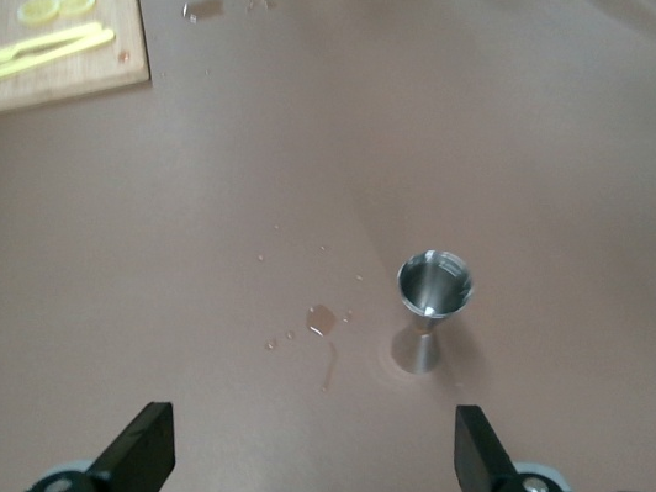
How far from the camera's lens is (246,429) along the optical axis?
1.207 feet

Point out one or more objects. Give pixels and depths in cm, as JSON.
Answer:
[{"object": "jigger", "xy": [432, 302], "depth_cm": 36.0}]

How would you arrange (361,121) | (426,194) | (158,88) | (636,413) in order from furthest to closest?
(158,88)
(361,121)
(426,194)
(636,413)

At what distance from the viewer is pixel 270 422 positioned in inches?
14.56

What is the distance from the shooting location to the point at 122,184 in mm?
508

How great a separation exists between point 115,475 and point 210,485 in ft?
0.853

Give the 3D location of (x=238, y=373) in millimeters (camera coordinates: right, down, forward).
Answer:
(-72, 103, 392)

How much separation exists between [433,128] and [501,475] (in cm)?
47.4

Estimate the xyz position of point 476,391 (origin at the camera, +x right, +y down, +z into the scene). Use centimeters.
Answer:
(11.8, 11.5, 37.6)

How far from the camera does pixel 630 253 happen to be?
440 mm

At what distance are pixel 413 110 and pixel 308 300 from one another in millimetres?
274

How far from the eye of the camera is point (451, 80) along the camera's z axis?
0.584m

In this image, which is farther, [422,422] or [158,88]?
[158,88]

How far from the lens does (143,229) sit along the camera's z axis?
475 mm

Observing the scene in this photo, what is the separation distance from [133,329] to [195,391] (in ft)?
0.267

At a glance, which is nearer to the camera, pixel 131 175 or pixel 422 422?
pixel 422 422

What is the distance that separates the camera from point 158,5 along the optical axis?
0.698 meters

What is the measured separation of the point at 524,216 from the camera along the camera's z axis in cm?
46.8
